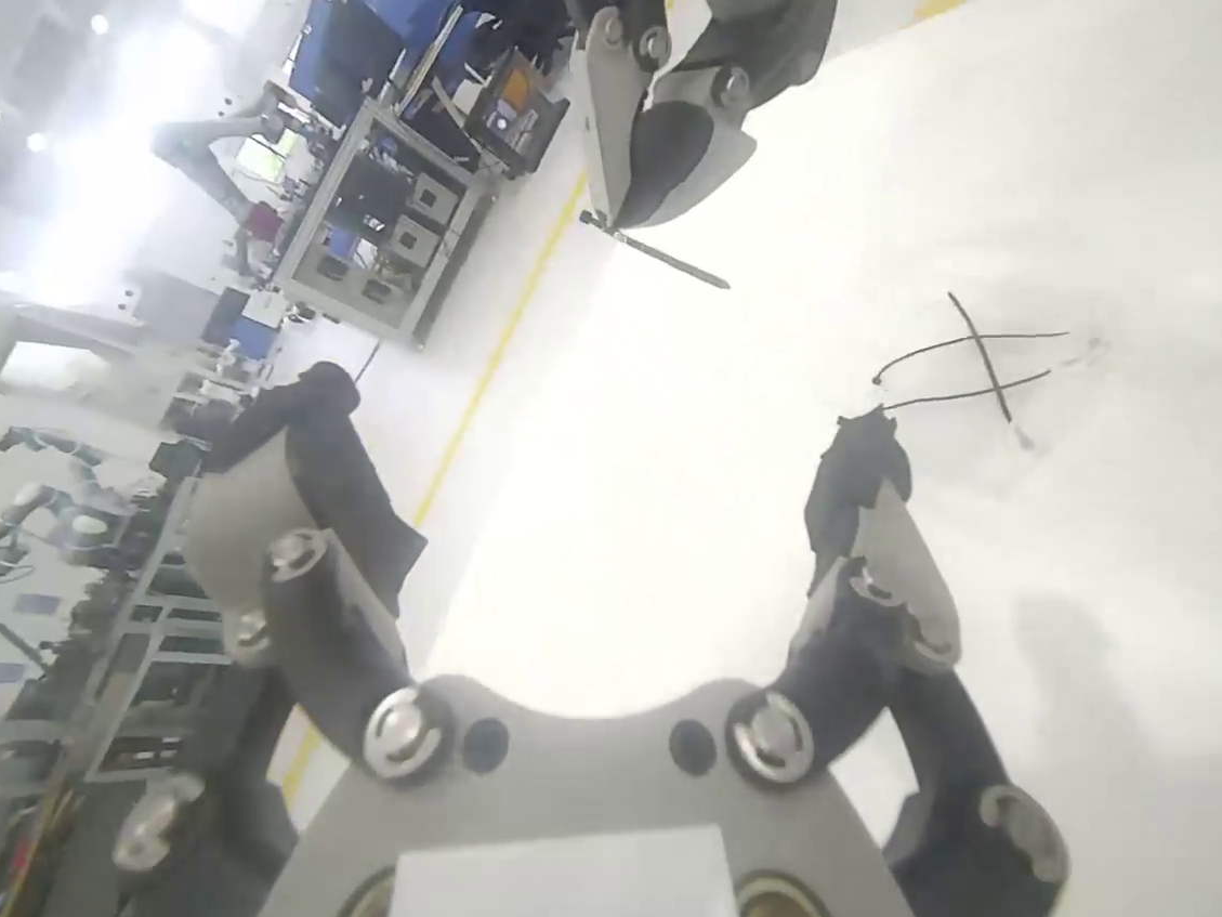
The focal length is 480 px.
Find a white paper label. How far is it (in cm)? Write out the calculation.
Pixel: (636, 905)
Edges: (392, 902), (734, 902)
Size in pixels = 734 - 392 = 342 px
True size ≈ 3.3 cm
Depth = focal length × true size / size in pixels = 480 × 3.3 / 342 = 4.6 cm
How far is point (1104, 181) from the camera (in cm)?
26.1
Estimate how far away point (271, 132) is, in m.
2.952
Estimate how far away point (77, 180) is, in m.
4.198
